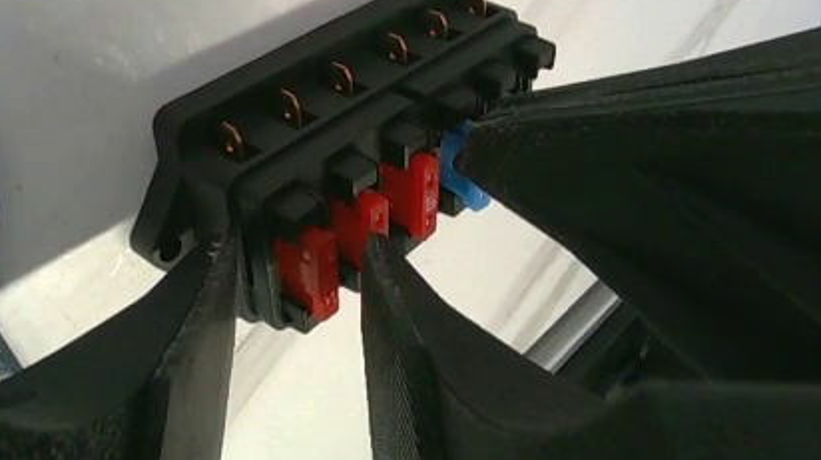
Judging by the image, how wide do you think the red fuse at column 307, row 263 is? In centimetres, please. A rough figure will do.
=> approx. 1 centimetre
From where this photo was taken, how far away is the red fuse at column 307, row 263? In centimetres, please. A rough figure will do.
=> approx. 14 centimetres
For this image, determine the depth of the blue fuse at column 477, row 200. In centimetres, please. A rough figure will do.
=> approx. 17 centimetres
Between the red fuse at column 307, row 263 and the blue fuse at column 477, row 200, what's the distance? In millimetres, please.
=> approx. 45 millimetres
